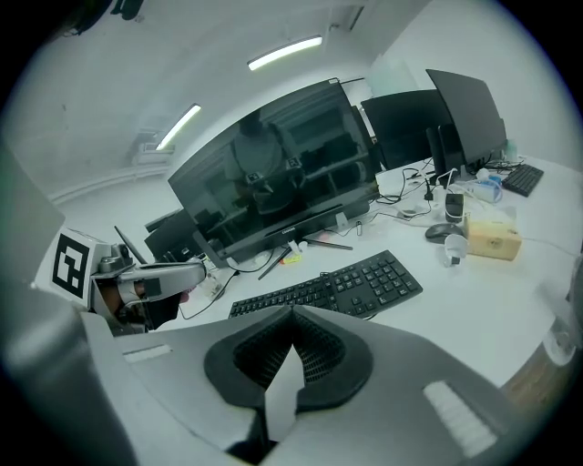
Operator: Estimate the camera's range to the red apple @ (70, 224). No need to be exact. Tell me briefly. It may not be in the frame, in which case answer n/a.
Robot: n/a
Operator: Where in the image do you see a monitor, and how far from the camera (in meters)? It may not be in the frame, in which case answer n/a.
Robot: (274, 174), 0.36m
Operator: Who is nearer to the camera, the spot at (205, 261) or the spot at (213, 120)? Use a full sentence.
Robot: Of the two, the spot at (205, 261) and the spot at (213, 120), the one nearest the camera is the spot at (205, 261).
